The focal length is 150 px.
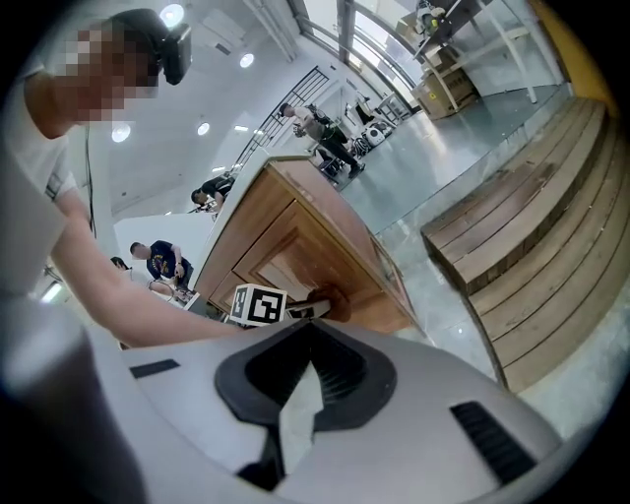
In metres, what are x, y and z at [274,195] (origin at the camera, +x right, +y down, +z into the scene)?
(-0.068, -0.094, 0.246)

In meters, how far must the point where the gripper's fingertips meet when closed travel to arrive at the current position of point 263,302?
0.139

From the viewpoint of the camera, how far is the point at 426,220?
582 mm

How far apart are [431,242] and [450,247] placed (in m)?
0.092

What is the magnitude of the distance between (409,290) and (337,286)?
1.726 ft

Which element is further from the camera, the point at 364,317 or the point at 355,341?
the point at 364,317

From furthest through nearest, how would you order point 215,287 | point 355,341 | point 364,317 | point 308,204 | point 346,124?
point 346,124 → point 364,317 → point 215,287 → point 308,204 → point 355,341

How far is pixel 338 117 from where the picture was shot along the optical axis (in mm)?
4173

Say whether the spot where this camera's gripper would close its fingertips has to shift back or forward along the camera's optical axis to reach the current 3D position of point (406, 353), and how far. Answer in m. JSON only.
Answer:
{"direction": "back", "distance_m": 0.050}

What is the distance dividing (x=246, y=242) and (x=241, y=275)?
117 mm

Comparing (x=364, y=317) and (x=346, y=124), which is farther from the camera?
(x=346, y=124)

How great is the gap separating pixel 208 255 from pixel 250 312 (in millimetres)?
261

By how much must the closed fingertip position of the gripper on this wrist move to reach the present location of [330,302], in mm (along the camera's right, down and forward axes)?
(46, 67, 215)

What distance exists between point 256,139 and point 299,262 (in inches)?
273.46

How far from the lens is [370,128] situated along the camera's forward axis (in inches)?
110.40

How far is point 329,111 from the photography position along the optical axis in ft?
13.529

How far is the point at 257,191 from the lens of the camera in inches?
9.69

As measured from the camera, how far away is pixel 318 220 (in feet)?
0.846

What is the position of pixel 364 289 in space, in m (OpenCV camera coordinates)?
(0.123, 0.097, 0.337)

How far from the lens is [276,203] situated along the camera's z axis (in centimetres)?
25.4

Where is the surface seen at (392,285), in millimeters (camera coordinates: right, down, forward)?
(215, 100, 370)

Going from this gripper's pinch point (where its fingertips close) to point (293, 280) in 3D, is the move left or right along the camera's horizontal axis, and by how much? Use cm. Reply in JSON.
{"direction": "left", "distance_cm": 4.1}

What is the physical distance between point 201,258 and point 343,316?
1.371ft

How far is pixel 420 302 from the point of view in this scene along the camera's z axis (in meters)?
0.567

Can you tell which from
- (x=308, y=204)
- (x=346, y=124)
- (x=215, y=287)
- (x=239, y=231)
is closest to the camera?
(x=308, y=204)

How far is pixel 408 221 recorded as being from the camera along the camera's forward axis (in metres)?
0.610

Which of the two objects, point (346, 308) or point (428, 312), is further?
point (428, 312)
